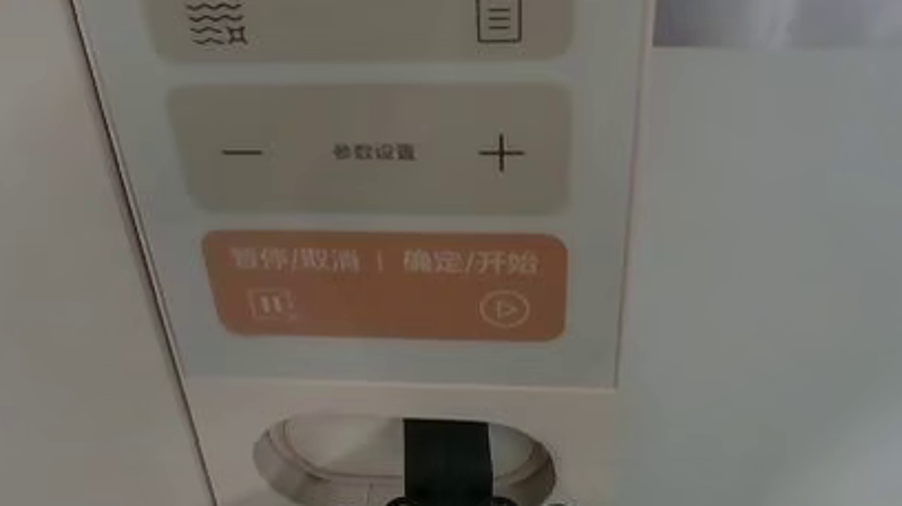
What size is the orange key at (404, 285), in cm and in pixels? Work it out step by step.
Real span ≈ 5.9 cm
Edge pixels: (210, 283), (566, 288)
Apparent span = √((566 − 210)² + (288 − 283)²) = 356 px
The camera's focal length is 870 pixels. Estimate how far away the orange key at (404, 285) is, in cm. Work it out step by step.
Distance = focal length × real span / apparent span = 870 × 5.9 / 356 = 14.4 cm
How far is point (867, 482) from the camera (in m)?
0.21
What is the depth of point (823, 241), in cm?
27.9
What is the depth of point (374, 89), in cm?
12.3
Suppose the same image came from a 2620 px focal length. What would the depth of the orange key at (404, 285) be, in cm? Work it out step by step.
Distance = focal length × real span / apparent span = 2620 × 5.9 / 356 = 43.4 cm
